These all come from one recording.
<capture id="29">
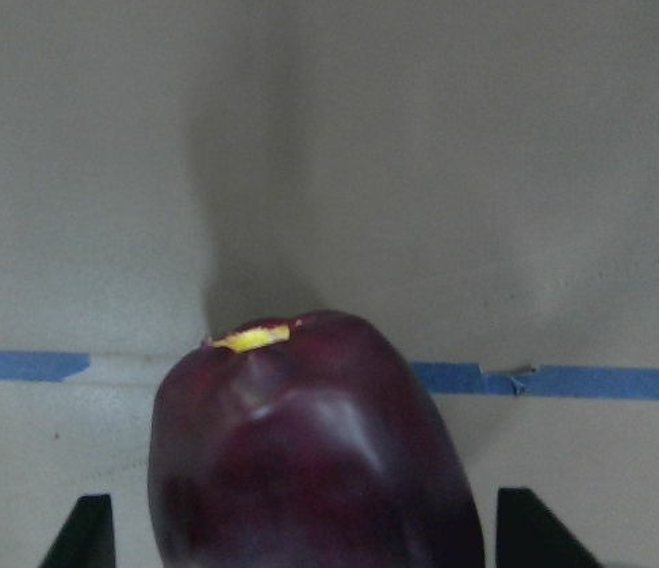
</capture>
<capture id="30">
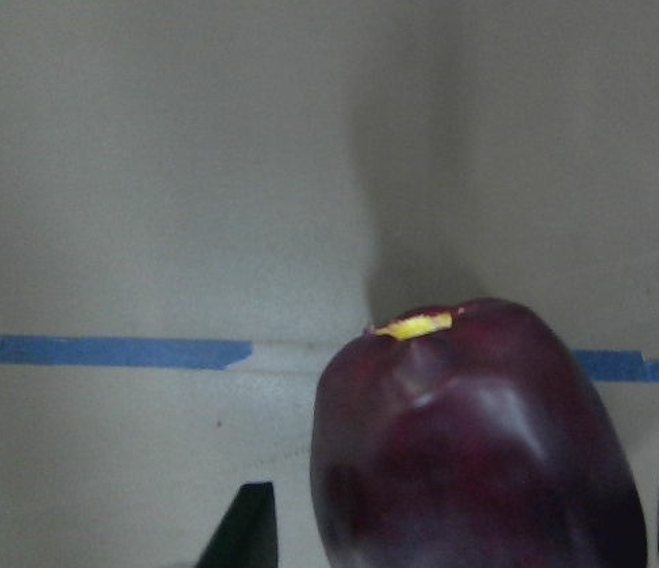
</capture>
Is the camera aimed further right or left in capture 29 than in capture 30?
Right

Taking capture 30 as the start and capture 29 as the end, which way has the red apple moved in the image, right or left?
Left

